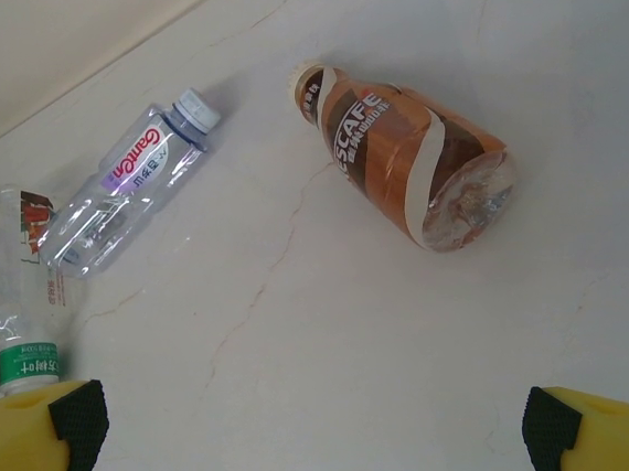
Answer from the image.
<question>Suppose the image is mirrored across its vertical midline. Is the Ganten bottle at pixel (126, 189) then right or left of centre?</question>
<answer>right</answer>
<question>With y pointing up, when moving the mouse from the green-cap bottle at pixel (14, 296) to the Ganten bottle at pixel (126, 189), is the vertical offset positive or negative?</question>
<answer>positive</answer>
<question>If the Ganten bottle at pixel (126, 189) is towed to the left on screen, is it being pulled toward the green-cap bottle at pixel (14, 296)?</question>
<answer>yes</answer>
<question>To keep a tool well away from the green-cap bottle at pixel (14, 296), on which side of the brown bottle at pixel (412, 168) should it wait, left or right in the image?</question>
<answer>right</answer>
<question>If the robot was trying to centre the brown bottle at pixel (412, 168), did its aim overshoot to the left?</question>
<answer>yes</answer>
